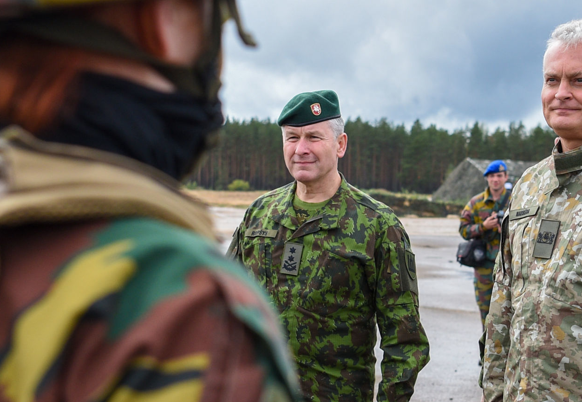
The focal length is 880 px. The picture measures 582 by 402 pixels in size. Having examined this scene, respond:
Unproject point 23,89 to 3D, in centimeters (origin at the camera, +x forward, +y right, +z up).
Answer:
(106, -31, 13)

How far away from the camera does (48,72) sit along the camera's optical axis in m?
1.07

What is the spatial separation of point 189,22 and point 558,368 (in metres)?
2.38

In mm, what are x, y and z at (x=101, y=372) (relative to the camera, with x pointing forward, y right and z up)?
(864, -184, -168)

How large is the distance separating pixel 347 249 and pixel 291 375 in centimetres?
300

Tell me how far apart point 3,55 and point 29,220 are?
266mm

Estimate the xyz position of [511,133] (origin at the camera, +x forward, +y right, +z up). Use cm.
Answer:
(7651, 1956, 592)

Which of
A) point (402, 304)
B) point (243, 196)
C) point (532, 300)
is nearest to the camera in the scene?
point (532, 300)

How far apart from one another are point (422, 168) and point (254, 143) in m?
14.4

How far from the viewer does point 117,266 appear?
0.89m

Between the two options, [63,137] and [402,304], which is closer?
[63,137]

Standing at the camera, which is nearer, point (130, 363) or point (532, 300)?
point (130, 363)

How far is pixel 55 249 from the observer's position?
94cm

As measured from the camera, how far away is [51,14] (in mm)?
1058

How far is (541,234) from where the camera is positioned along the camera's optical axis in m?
3.21

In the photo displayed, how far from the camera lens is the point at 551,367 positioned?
3.08 meters

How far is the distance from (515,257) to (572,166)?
1.41 feet

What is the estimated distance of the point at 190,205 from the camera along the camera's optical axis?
1023mm

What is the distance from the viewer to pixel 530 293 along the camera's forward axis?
3.21m

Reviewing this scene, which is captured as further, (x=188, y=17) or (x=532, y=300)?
(x=532, y=300)

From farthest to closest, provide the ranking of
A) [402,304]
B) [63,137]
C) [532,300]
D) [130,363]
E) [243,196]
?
[243,196]
[402,304]
[532,300]
[63,137]
[130,363]

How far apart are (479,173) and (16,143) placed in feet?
165

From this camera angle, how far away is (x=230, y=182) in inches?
2880
